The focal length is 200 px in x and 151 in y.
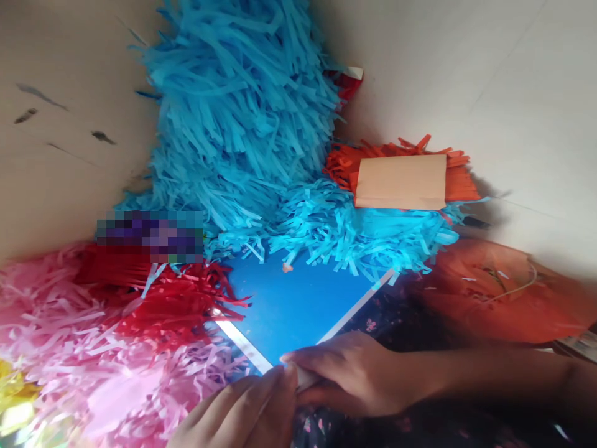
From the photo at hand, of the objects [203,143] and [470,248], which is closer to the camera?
[203,143]

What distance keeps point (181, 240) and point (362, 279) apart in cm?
39.0

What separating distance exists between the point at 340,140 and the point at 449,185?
1.020ft

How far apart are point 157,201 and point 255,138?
293mm

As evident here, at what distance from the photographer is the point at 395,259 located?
0.350m

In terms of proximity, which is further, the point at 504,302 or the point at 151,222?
the point at 504,302

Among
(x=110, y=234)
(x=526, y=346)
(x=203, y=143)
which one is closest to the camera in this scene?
(x=203, y=143)

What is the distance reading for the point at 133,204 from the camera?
1.498 ft

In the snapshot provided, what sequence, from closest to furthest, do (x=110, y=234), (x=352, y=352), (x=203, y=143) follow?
(x=352, y=352) < (x=203, y=143) < (x=110, y=234)

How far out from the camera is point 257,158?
1.192ft

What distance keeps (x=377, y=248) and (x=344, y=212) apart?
0.386ft

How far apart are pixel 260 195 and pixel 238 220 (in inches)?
3.35

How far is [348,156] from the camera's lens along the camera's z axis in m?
0.459

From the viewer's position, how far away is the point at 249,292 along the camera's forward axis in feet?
1.305

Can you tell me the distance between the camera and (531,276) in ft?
1.634

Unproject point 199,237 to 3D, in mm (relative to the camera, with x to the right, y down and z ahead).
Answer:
(-219, 40, 450)

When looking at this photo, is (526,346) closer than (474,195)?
No

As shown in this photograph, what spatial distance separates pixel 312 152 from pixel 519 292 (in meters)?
0.724

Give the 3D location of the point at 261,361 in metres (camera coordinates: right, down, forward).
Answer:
(-0.062, 0.308, 0.335)

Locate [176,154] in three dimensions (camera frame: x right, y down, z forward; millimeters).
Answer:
(-233, -178, 391)

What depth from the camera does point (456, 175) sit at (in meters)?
0.386

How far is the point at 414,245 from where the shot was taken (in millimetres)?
350

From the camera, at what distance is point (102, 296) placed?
0.444 metres
